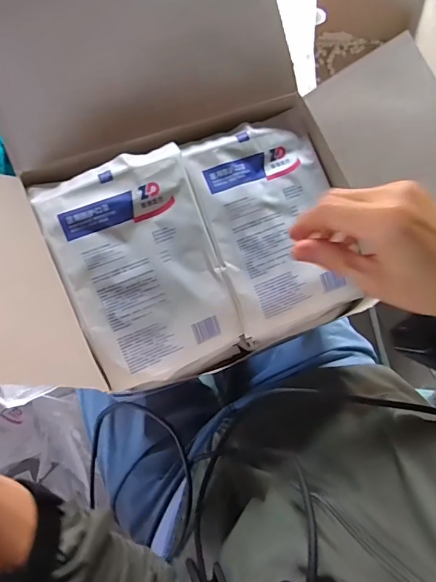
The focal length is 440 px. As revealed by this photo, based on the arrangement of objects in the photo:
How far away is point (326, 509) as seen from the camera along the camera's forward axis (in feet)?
0.92

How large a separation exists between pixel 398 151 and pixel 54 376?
323mm

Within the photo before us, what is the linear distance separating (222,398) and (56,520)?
34.7 centimetres

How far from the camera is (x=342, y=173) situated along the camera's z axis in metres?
0.39

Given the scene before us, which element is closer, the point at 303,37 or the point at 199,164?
the point at 199,164

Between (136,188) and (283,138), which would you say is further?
(283,138)

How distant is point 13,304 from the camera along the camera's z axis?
0.30 metres

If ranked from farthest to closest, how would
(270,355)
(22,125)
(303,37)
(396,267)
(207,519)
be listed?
(303,37), (270,355), (207,519), (22,125), (396,267)

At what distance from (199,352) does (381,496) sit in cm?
18.0

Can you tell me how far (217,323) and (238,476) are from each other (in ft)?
0.43

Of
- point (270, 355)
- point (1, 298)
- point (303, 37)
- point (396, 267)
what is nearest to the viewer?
point (396, 267)

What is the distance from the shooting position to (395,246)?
10.01 inches

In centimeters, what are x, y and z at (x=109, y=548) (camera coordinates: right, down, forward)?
(-7.3, 17.3, 29.4)

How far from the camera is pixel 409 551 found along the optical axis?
8.93 inches

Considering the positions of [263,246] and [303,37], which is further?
[303,37]

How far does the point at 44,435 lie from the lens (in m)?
0.80

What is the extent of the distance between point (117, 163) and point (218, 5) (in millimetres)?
158

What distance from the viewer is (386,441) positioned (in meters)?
0.30

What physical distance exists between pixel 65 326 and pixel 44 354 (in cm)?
3.0

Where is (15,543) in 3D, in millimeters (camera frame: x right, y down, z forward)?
(-107, 133, 231)

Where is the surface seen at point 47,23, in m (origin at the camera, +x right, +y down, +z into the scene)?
(-0.132, -0.208, 0.348)

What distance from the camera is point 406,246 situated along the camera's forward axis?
9.96 inches

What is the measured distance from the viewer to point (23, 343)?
0.29 m
